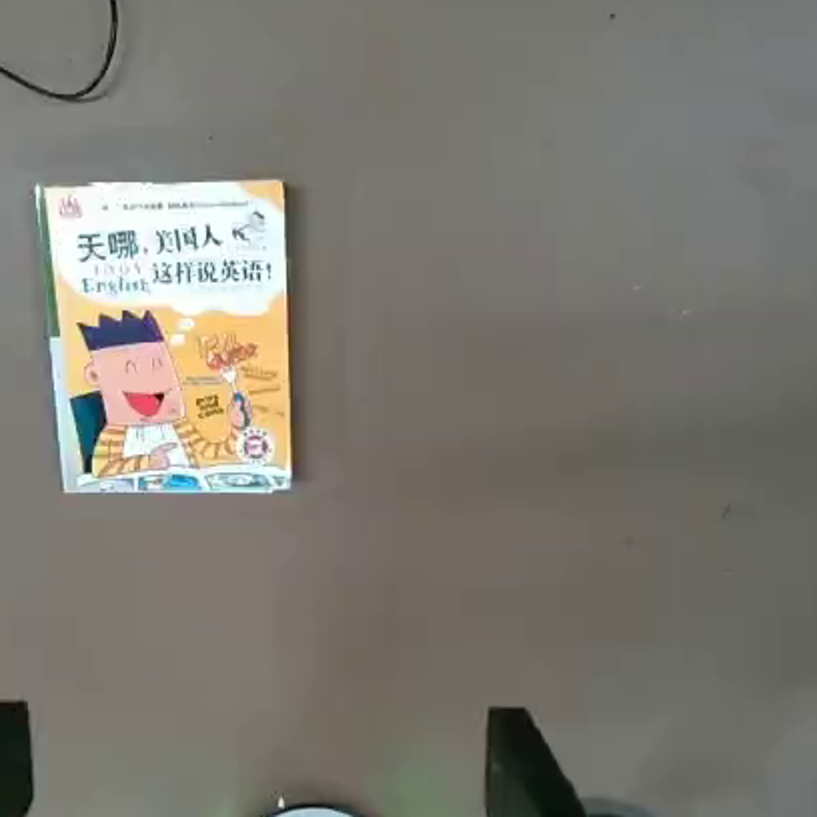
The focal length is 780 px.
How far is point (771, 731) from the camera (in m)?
0.706
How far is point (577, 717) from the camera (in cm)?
70.2
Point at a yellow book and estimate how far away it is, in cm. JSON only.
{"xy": [165, 273], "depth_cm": 57.0}
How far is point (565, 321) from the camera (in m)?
0.607
